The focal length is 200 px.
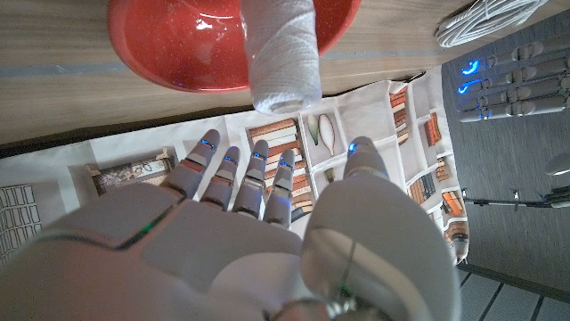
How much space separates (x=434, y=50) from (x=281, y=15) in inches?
22.05

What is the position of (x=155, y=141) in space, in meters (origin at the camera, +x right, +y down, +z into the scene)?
(-0.256, -0.045, 0.402)

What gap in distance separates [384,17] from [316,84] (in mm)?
233

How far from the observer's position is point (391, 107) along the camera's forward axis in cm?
73.8

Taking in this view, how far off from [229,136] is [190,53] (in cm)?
28.9

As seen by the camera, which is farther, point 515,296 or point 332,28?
point 515,296

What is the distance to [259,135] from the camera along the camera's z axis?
506mm

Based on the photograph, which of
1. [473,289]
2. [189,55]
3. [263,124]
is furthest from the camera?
[473,289]

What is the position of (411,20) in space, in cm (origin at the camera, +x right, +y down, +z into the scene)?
(19.9, -20.4, 30.1)

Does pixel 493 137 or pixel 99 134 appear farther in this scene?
pixel 493 137

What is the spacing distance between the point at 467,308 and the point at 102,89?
2.14m

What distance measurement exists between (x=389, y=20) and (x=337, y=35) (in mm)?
188

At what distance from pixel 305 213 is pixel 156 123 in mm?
417

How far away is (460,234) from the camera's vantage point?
35.96 inches

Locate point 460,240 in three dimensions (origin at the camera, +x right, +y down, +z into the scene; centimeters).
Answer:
(83.0, 32.0, 91.2)

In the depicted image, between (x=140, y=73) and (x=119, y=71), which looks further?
(x=119, y=71)

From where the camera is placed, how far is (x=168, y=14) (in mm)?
148

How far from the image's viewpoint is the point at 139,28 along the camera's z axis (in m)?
0.12

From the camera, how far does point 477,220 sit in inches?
60.47

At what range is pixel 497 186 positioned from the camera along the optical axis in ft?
4.60

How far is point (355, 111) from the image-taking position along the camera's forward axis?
26.04 inches

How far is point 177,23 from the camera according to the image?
0.16 m

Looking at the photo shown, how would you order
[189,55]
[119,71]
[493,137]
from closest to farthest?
1. [189,55]
2. [119,71]
3. [493,137]
